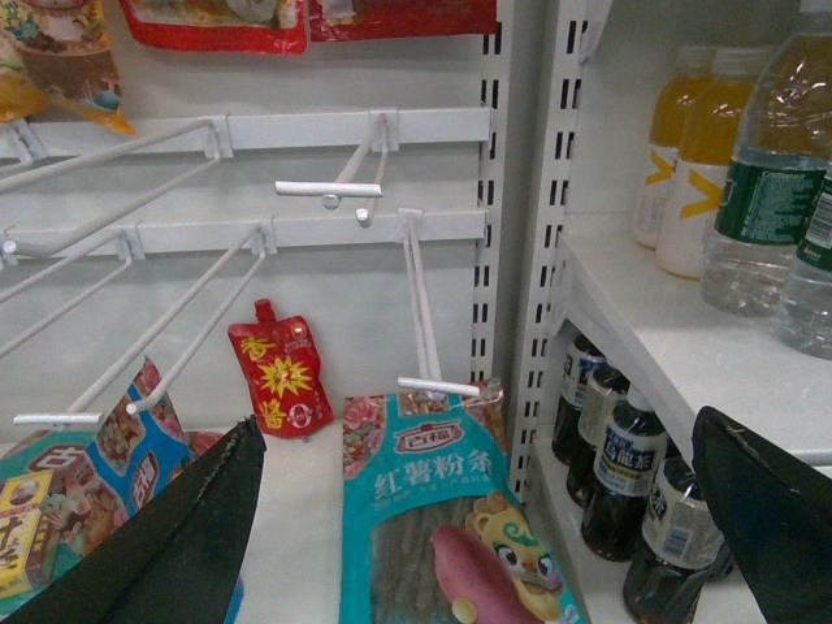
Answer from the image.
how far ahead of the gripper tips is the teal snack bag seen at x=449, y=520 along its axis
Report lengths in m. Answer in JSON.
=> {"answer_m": 0.244}
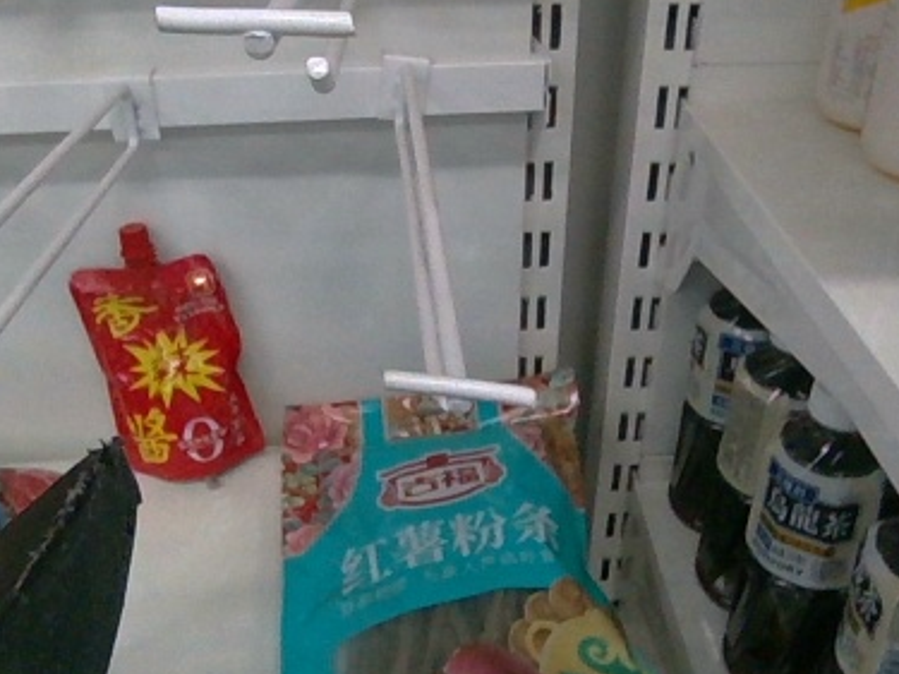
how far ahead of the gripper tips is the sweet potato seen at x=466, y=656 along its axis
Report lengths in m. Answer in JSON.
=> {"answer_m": 0.229}
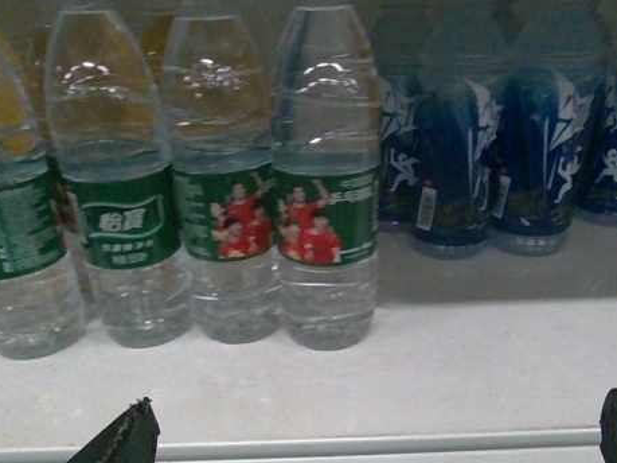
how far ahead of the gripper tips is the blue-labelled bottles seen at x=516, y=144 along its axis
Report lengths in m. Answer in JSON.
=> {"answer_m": 0.366}
